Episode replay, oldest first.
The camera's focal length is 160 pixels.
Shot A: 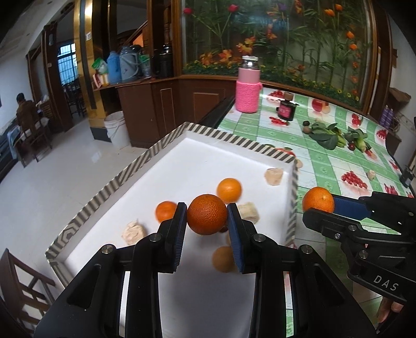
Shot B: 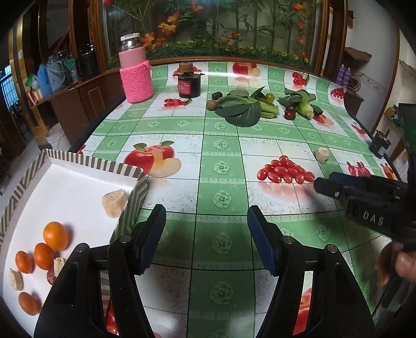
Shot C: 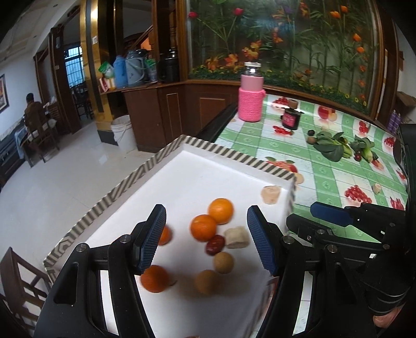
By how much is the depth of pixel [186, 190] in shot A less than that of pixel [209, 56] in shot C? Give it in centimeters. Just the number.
89.4
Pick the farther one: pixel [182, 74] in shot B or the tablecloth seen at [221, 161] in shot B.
pixel [182, 74] in shot B
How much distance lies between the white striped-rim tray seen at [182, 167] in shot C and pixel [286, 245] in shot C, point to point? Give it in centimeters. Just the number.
24.0
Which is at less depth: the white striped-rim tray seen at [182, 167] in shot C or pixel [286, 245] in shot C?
pixel [286, 245] in shot C
